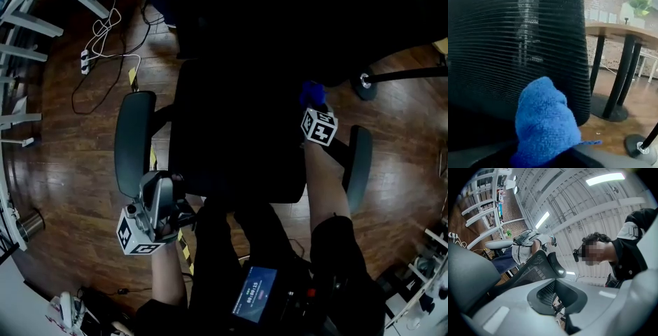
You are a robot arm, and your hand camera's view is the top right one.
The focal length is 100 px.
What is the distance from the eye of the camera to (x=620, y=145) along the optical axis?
61.3cm

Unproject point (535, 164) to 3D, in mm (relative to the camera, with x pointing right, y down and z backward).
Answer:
(-12, 61, -65)

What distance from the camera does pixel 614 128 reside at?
30.46 inches

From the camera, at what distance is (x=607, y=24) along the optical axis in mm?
503

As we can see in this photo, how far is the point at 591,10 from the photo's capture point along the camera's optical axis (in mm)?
2066

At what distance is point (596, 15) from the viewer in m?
2.09

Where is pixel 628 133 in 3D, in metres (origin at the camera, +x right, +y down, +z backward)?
(0.636, 0.400, -0.725)

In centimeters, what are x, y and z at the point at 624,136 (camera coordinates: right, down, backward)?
(57.6, 40.5, -69.8)

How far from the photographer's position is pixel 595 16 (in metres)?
2.11

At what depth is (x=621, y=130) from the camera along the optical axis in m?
0.76

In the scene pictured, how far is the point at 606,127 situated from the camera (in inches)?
30.81

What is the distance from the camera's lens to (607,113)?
0.86m
